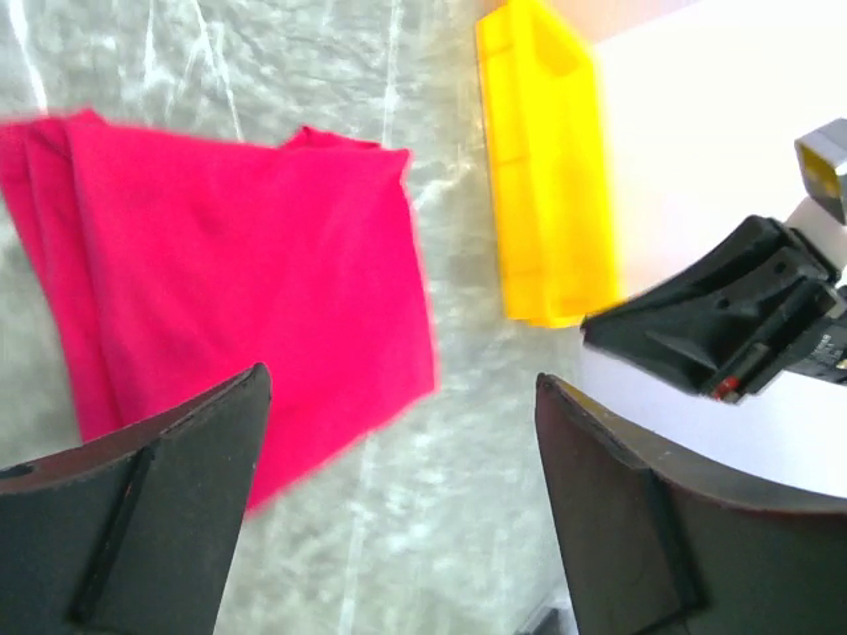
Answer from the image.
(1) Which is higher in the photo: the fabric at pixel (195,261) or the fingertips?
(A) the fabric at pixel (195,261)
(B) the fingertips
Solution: A
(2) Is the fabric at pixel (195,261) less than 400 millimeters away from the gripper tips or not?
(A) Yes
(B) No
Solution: A
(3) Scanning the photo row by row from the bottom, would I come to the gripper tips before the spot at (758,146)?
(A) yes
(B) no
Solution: A
